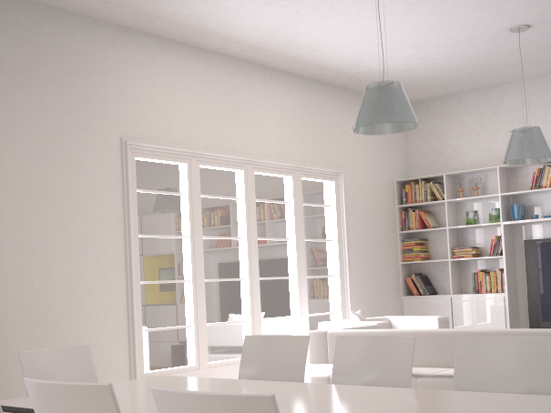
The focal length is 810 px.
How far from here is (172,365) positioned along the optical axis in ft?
23.1

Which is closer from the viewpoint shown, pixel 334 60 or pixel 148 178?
pixel 148 178

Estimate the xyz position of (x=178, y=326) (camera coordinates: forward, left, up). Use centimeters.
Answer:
(713, 87, -107)

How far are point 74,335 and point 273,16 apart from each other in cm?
314

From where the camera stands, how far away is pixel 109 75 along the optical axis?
6.74 meters

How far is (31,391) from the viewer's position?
2777 millimetres

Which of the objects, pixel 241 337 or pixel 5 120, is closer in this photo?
pixel 5 120

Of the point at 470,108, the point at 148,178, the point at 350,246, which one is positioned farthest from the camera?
the point at 470,108

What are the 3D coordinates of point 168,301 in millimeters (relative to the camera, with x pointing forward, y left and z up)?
(7067, 950, -842)

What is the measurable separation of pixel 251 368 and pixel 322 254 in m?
4.37

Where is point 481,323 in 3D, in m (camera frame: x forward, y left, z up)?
(9.53, -2.39, -1.37)

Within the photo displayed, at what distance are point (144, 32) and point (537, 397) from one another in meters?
4.99

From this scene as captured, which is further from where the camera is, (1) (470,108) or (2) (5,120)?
(1) (470,108)

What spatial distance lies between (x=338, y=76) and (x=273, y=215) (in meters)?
1.82

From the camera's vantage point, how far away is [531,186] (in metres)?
9.33

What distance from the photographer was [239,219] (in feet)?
26.1

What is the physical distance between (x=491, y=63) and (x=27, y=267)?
18.1ft

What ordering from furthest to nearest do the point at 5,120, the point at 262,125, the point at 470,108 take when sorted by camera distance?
the point at 470,108 > the point at 262,125 > the point at 5,120

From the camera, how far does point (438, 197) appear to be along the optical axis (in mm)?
10025

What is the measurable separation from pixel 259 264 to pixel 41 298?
269 cm

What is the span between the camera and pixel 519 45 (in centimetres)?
834

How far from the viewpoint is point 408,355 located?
4.12 meters

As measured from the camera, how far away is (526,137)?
7479 millimetres
